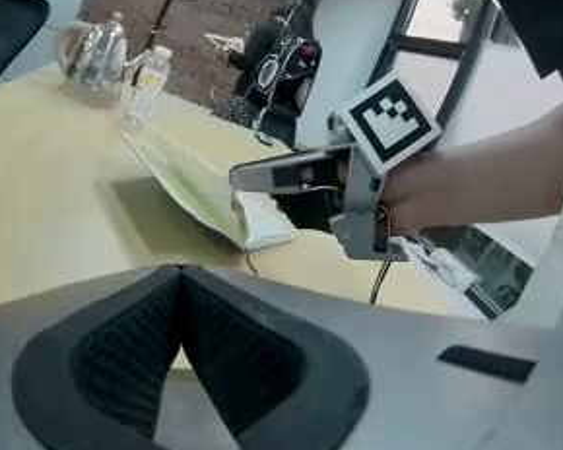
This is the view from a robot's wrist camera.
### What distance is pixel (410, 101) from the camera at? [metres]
0.232 metres

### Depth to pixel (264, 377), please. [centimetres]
8.5 centimetres

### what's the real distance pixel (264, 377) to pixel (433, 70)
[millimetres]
2944 millimetres

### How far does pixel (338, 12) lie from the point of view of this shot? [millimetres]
2880 millimetres

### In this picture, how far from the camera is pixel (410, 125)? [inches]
9.2 inches

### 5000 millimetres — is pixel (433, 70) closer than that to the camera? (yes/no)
Yes

